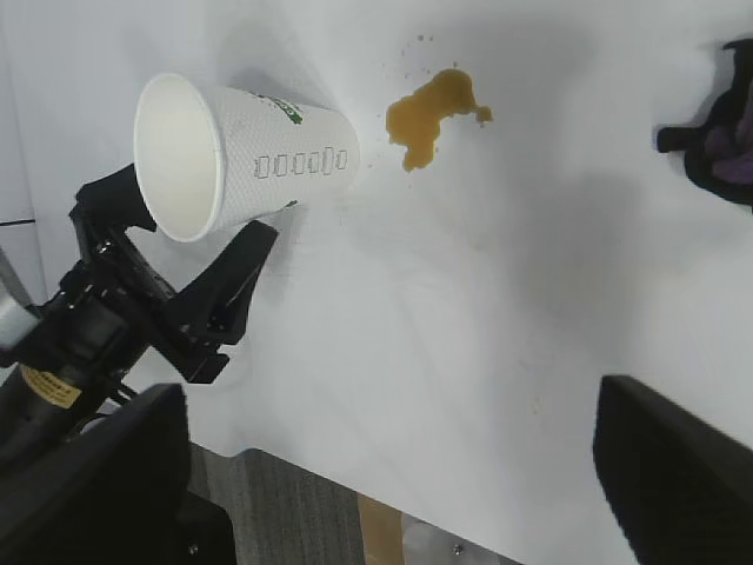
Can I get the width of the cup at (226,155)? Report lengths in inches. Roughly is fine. 3in
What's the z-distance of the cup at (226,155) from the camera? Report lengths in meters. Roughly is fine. 0.29m
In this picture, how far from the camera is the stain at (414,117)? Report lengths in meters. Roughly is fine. 0.35m
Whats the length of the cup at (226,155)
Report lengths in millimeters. 116mm
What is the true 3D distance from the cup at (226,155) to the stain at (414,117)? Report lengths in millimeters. 118mm
